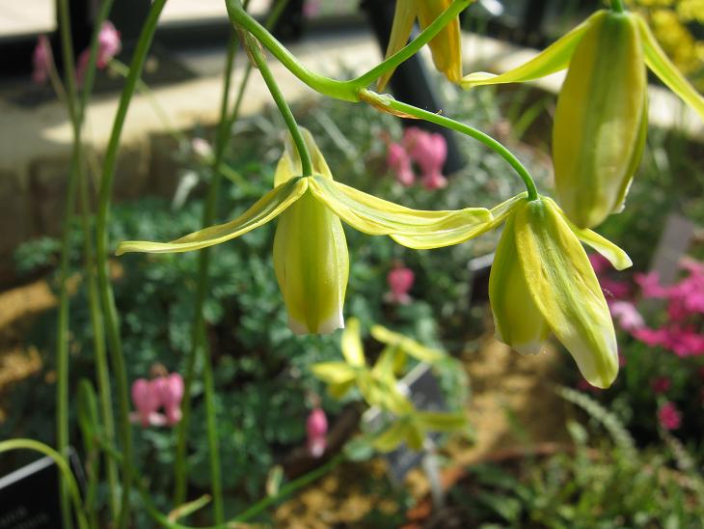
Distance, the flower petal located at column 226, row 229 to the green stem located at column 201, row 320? 67 millimetres
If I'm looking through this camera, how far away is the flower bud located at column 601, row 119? 147 millimetres
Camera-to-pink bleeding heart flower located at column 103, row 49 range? 447 millimetres
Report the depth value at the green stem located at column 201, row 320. 230 millimetres
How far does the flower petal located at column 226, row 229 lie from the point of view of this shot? 166 millimetres
